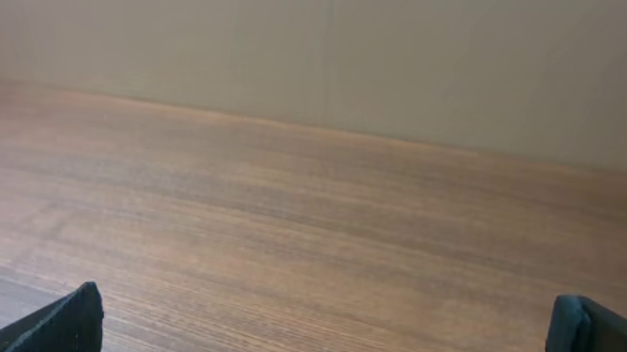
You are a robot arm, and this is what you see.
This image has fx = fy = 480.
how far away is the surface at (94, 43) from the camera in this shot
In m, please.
0.740
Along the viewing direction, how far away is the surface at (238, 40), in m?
0.655
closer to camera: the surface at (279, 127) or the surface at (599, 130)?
surface at (599, 130)
